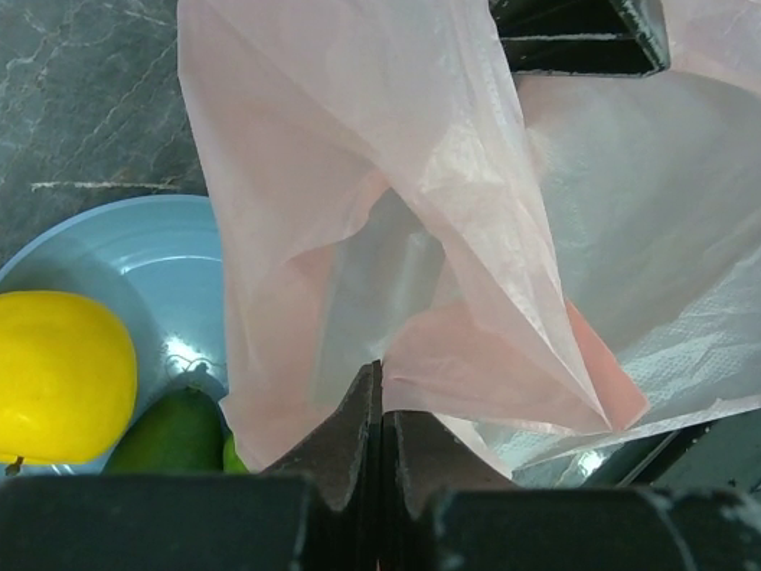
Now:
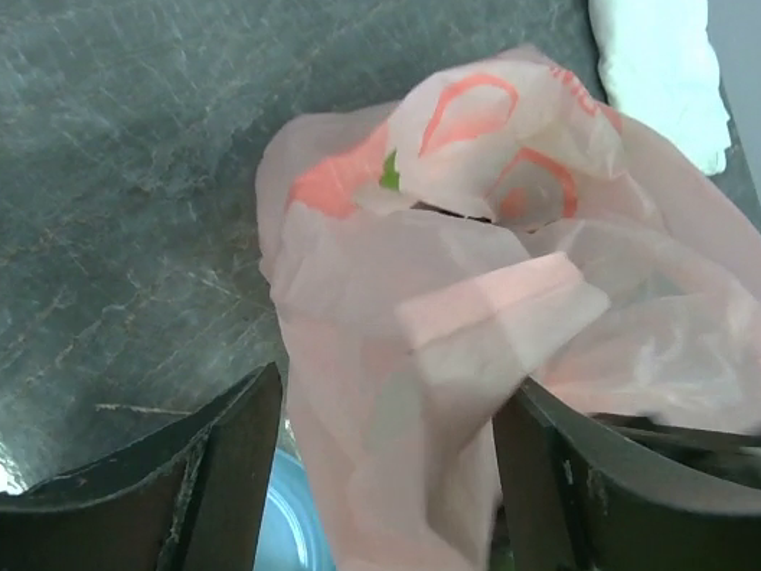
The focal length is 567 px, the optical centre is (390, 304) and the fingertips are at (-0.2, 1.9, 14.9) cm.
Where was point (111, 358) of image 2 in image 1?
[34, 126]
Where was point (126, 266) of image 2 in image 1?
[19, 4]
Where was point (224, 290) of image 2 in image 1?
[156, 21]
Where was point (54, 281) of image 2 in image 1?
out of view
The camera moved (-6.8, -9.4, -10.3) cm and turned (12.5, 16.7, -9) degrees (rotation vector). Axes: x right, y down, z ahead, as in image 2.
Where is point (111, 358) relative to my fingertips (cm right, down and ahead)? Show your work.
In image 1: (34, 126)
Lens distortion: small
Corrected for the turn = (34, 126) rotated by (-12.5, -16.7, 9) degrees = (-188, 150)
Disparity in x = -188 - 111 = -299 px
Pixels from centre = -188 - 390 = -578 px
Depth = (focal length * move right - pixels from centre * move ahead) / disparity = (567 * (-6.8) - (-578) * (-10.3)) / (-299) = (-3855.6 - 5953.4) / (-299) = -9809 / (-299) = 32.8 cm
Right of the camera ~ -16.3 cm
Down from the camera ~ 3.1 cm
From the fingertips = (right, down, depth) - fingertips = (-16.3, 3.1, 32.8) - (-0.2, 1.9, 14.9) = (-16.1, 1.2, 17.9) cm
Would closing now pinch that exact spot? no
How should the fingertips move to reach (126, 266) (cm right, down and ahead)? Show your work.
In image 1: (19, 4)
Lens distortion: small
Corrected for the turn = (19, 4) rotated by (-12.5, -16.7, 9) degrees = (-158, 21)
Disparity in x = -158 - 126 = -284 px
Pixels from centre = -158 - 390 = -548 px
Depth = (focal length * move right - pixels from centre * move ahead) / disparity = (567 * (-6.8) - (-548) * (-10.3)) / (-284) = (-3855.6 - 5644.4) / (-284) = -9500 / (-284) = 33.5 cm
Right of the camera = (x - centre x) * depth / focal length = (126 - 390) * 33.5 / 567 = -15.6 cm
Down from the camera = (y - centre y) * depth / focal length = (266 - 304) * 33.5 / 567 = -2.2 cm
From the fingertips = (right, down, depth) - fingertips = (-15.6, -2.2, 33.5) - (-0.2, 1.9, 14.9) = (-15.4, -4.1, 18.6) cm
Would closing now pinch that exact spot? no
